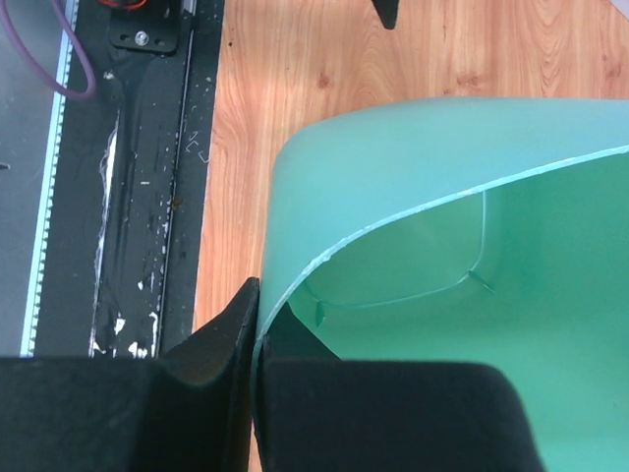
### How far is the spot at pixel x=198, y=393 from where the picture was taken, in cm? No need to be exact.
4cm

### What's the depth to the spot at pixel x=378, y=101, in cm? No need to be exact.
47cm

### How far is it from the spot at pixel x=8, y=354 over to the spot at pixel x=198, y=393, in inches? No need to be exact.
18in

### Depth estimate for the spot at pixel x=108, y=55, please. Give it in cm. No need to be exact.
42cm

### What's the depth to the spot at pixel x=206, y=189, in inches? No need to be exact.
17in

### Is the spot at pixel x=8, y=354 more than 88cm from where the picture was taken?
no

